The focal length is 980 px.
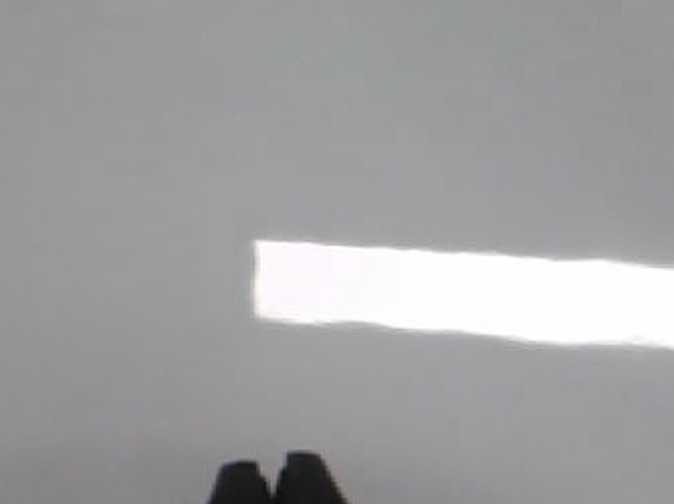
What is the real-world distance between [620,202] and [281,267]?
85mm

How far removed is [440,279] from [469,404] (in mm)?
32

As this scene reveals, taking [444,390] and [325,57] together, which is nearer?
[444,390]

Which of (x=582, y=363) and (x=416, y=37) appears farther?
(x=416, y=37)

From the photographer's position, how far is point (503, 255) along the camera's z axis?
0.802 feet

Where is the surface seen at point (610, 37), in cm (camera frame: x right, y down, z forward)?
(7.3, -5.7, 27.1)

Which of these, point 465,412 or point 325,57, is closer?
point 465,412

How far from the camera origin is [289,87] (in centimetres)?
26.9

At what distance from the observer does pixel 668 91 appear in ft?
0.862

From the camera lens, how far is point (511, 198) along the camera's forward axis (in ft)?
0.822

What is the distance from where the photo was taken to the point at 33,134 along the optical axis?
0.268m

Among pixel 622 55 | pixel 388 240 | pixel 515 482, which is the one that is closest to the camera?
pixel 515 482

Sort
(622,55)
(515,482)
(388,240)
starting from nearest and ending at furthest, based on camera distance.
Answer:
(515,482), (388,240), (622,55)

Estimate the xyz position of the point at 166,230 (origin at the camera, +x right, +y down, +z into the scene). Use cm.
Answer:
(-4.4, -0.5, 25.1)

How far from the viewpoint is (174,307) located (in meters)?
0.241

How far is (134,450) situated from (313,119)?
0.324ft

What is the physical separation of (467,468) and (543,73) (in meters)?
0.109

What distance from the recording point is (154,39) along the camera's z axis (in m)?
0.281

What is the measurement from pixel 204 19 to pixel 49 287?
0.300ft

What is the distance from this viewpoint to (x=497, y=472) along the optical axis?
0.725ft

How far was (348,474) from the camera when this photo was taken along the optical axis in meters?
0.221

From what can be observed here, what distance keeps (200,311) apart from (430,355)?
0.057 m

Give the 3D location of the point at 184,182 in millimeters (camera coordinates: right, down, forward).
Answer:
(-40, -18, 257)
